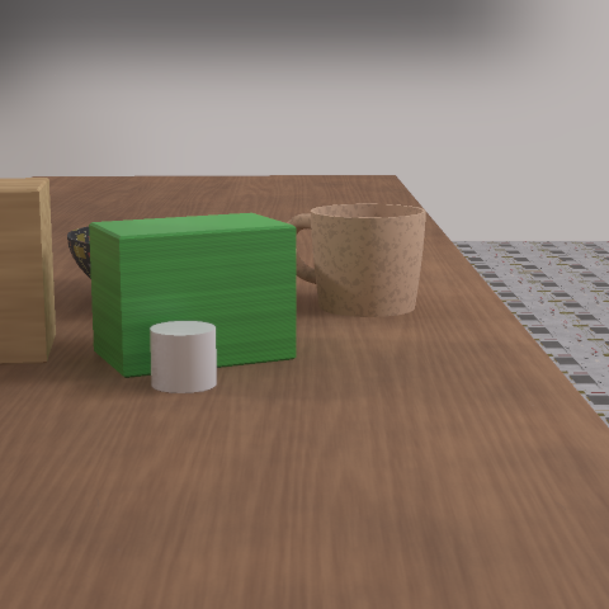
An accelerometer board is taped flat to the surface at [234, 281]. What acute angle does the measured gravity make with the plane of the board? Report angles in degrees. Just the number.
0
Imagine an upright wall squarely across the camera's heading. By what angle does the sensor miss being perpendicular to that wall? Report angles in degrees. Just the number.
78
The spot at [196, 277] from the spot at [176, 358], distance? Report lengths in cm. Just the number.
5.3
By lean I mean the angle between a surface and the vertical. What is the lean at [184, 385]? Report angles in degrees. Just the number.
0
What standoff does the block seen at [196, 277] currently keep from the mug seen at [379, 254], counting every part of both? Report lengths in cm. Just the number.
7.2
